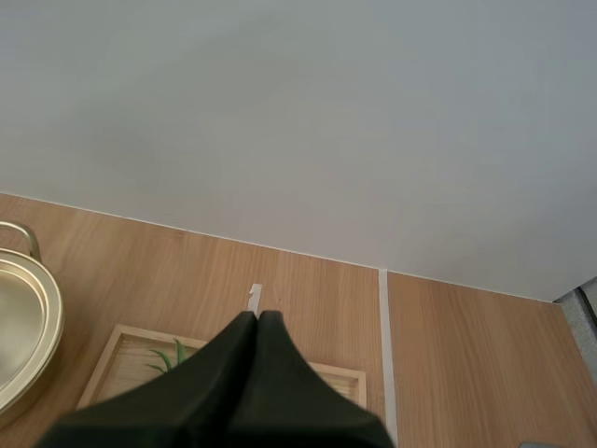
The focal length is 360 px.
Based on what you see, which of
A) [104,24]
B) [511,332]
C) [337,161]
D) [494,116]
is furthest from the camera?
[511,332]

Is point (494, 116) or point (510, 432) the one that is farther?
point (510, 432)

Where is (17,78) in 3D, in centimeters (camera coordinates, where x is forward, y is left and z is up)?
(32.3, 25.5, 13.4)

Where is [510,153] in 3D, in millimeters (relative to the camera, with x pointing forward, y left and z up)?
(326, -191, 67)

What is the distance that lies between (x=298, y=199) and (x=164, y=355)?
21.5 centimetres

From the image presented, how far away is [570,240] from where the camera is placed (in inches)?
16.14

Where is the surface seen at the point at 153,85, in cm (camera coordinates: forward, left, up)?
(31.2, 12.8, 12.4)

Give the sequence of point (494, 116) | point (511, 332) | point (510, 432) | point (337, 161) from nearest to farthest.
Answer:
point (494, 116), point (337, 161), point (510, 432), point (511, 332)

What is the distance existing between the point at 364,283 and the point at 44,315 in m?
0.35

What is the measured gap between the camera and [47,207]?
1.510ft

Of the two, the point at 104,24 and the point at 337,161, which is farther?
the point at 337,161

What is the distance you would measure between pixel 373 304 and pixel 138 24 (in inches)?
15.08

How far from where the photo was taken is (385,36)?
25.5cm

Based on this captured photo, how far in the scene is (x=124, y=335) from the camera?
1.187 ft

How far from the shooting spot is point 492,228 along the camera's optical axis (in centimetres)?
41.1

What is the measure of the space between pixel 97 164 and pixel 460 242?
1.415 ft

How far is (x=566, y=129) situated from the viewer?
0.974 ft

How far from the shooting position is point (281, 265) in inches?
18.67

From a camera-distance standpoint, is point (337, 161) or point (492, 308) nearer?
point (337, 161)

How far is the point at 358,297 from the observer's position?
46.5 cm

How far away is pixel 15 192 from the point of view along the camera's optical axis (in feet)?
1.50

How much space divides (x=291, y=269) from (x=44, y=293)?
266 mm

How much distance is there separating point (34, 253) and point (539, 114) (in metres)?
0.47
